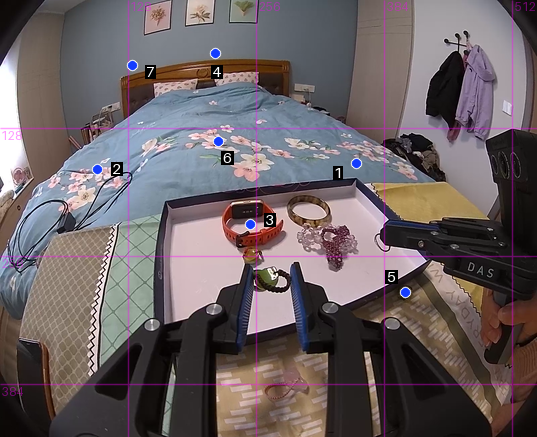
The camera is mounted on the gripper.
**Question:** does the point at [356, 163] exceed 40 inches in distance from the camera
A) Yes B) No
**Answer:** B

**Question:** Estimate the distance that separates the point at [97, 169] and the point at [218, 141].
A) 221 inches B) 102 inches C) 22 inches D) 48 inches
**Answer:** C

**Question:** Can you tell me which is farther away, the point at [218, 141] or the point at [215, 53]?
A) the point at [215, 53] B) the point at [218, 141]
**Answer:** A

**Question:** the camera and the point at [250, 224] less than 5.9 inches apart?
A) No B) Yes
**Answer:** A

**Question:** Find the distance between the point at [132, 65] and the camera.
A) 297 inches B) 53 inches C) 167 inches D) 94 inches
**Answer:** B

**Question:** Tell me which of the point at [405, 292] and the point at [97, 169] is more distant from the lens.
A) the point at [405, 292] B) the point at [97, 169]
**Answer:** B

